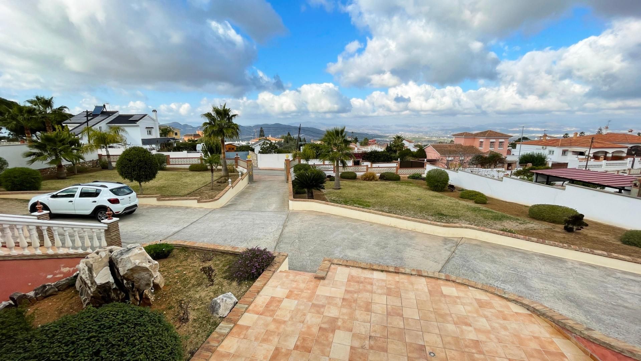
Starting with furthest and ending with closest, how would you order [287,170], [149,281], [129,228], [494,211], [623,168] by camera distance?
1. [623,168]
2. [287,170]
3. [494,211]
4. [129,228]
5. [149,281]

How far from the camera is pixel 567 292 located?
695cm

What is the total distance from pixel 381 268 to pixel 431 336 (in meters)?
2.29

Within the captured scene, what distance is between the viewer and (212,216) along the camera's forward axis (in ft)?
39.9

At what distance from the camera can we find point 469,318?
15.9ft

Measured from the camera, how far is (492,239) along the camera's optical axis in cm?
1032

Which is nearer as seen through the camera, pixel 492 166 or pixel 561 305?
pixel 561 305

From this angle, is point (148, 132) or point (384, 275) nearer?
point (384, 275)

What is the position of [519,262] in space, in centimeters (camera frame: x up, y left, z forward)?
(-285, -688, 862)

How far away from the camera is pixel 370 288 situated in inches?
224

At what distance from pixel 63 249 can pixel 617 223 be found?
968 inches

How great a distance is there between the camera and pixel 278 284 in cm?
568

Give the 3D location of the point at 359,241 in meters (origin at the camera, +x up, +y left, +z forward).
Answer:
(-2.38, -1.52, 9.73)

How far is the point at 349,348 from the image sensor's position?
13.3 ft

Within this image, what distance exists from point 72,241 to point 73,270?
2.96 meters

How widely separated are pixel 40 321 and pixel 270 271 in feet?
13.3

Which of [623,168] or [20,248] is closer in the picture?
[20,248]

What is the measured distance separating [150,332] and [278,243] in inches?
245

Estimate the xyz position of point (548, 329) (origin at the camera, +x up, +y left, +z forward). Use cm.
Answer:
(-281, -431, 473)

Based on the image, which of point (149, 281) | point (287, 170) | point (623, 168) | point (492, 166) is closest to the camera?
point (149, 281)

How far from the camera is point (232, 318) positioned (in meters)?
4.48

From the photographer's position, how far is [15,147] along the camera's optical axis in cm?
1911

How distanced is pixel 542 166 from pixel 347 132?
34.1m
